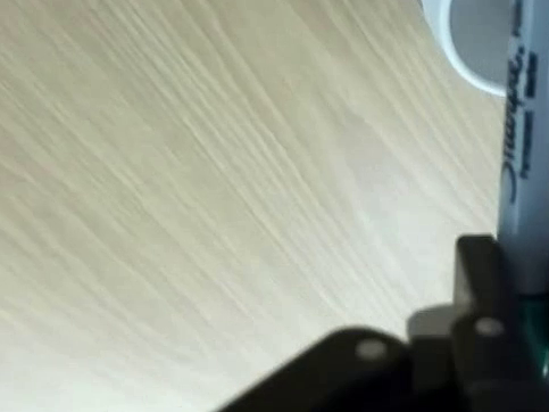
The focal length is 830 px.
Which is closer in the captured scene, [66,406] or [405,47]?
[405,47]

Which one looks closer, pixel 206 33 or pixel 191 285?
pixel 206 33

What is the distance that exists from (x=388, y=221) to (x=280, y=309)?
0.103 m

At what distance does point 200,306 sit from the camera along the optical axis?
1.831 feet

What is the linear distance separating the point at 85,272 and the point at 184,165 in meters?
0.104

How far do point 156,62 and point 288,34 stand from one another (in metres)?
0.067

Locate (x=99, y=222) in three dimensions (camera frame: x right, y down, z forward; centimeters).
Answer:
(-10.0, 1.0, 49.7)

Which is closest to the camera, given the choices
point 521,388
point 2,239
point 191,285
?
point 521,388

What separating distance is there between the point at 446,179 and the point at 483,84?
18.4 centimetres

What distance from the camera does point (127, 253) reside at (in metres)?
0.516

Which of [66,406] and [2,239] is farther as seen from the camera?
[66,406]

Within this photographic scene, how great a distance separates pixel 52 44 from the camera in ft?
1.358

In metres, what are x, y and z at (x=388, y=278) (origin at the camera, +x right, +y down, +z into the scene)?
(0.077, 0.049, 0.558)

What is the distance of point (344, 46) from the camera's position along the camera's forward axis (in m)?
0.426

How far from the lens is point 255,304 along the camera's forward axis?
1.843ft

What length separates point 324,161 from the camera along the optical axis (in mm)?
480

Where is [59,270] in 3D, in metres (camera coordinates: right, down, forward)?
(-0.128, 0.039, 0.522)

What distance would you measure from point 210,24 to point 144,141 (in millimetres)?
80

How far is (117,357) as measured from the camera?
586 millimetres

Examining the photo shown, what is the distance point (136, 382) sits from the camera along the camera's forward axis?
608mm

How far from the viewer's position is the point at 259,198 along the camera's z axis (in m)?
0.495

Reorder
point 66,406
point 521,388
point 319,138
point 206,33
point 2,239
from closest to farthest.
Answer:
point 521,388 < point 206,33 < point 319,138 < point 2,239 < point 66,406
